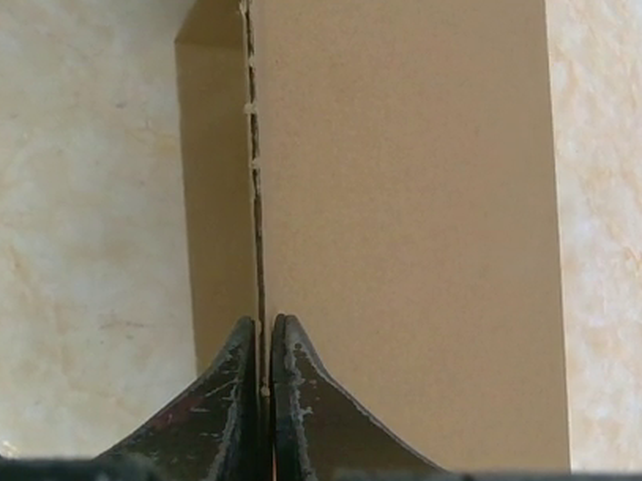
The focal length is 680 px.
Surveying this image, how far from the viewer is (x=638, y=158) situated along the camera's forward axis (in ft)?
2.234

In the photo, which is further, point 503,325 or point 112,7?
point 112,7

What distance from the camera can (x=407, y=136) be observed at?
22.9 cm

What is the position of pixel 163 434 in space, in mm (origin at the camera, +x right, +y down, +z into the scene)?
(-19, 24, 83)

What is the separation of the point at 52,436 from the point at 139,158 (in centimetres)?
16.7

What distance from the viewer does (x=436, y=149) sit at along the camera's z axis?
24.3 centimetres

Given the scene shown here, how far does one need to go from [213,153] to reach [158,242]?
2.63 inches

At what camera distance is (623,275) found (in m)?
0.664

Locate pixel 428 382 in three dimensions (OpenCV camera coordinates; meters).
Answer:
(0.036, 0.048, 0.233)

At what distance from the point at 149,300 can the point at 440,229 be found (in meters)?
0.224

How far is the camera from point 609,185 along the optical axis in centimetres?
65.5

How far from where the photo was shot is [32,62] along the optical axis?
1.227ft

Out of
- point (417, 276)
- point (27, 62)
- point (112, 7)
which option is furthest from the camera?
point (112, 7)

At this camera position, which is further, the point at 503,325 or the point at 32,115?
the point at 32,115

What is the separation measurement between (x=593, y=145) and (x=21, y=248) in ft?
1.669

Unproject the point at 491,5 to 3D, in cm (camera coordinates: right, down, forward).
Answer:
(6.9, -9.6, 28.0)

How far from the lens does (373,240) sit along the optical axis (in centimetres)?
21.1

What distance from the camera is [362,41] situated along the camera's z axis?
213 millimetres

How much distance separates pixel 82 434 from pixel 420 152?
267mm

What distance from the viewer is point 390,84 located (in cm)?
22.3

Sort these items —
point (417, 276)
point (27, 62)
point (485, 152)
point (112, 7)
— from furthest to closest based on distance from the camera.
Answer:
point (112, 7) > point (27, 62) > point (485, 152) > point (417, 276)

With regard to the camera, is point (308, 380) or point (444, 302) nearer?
point (308, 380)

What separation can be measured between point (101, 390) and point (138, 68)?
193 millimetres
